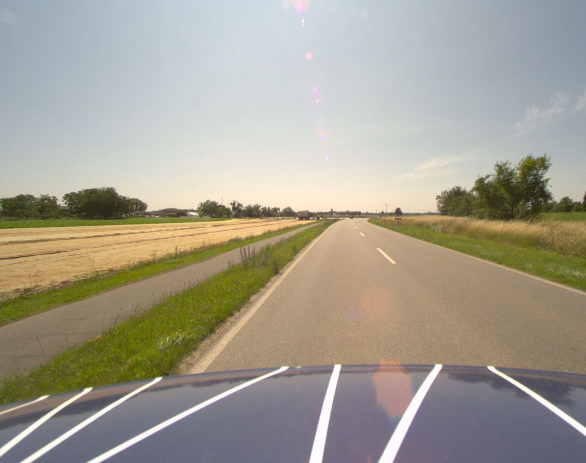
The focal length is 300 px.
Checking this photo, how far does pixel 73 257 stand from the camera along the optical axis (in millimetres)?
19138

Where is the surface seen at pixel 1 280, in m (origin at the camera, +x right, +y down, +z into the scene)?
(-9.84, 1.65, 12.14)

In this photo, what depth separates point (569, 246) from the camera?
984 cm

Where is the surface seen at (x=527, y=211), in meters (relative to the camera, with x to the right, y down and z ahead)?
(16.92, -1.41, 19.07)

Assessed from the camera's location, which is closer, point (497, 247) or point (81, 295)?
point (81, 295)

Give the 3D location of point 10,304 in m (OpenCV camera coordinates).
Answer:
(-6.52, 1.70, 8.31)

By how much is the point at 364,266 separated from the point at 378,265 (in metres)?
0.52

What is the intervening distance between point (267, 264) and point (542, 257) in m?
9.54

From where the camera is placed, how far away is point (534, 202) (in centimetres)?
2017

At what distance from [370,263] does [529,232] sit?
29.2ft

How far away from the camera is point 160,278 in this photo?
11126 millimetres

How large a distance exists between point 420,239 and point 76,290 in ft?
53.1

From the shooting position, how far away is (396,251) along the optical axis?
40.8ft

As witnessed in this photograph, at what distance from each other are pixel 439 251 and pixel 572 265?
16.1 feet

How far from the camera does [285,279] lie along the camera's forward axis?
786cm

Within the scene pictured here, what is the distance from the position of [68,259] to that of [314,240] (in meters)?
12.9

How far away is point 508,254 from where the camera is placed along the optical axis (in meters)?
10.9

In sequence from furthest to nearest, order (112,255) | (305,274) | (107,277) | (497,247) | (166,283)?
1. (112,255)
2. (497,247)
3. (107,277)
4. (166,283)
5. (305,274)

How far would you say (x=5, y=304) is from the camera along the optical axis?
31.7 feet

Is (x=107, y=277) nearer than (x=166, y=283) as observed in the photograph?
No

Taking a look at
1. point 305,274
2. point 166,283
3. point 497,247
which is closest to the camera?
point 305,274

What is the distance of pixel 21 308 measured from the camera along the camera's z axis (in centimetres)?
809

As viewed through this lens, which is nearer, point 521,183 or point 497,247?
point 497,247
